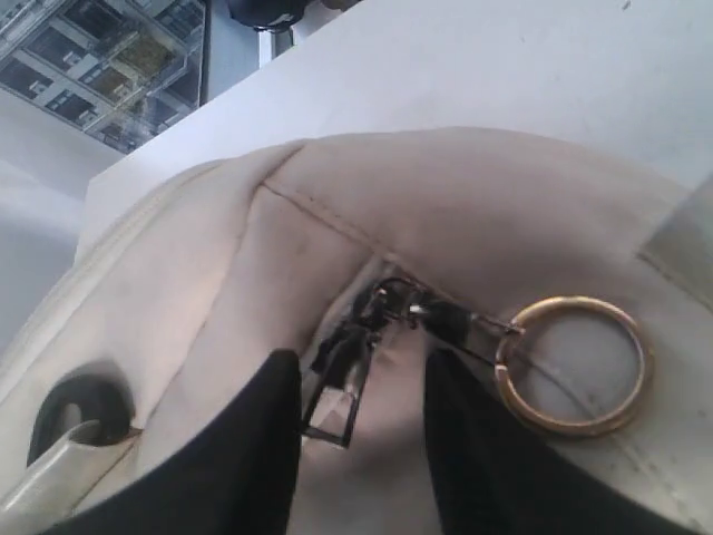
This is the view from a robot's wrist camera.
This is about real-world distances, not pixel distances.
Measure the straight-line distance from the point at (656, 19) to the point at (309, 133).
My estimate is 21.6 cm.
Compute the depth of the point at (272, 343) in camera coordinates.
About 12.4 cm from the camera.
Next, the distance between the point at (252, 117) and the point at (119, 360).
That's roughly 31.8 cm.
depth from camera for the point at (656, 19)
Depth: 26.6 cm.
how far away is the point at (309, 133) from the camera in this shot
It's roughly 38.5 cm from the lens.
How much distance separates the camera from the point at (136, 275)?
Its depth is about 14.8 cm.
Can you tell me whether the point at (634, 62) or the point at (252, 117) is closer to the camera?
The point at (634, 62), I think.
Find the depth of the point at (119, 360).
I'd say 15.2 cm.
